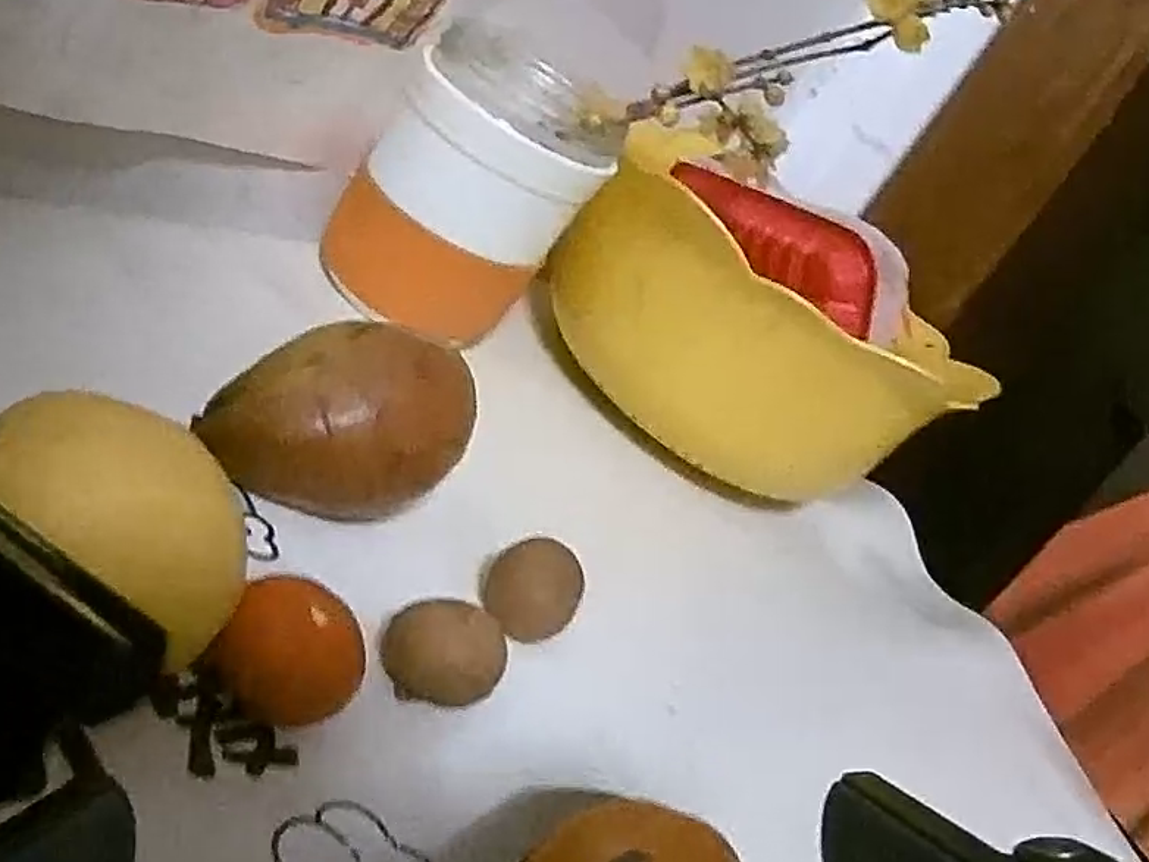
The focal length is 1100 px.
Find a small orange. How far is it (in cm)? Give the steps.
Location: (290, 651)
Edge pixels: (253, 719), (330, 592)
Size in the image = sqrt((330 - 253)^2 + (719 - 592)^2) = 149 px
Physical size ≈ 3.1 cm
Depth = focal length * physical size / size in the image = 1100 * 3.1 / 149 = 22.9 cm
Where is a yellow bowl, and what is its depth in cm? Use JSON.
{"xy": [706, 353], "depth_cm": 41.0}
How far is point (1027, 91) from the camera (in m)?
0.496
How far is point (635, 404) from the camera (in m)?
0.442
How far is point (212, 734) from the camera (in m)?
0.221
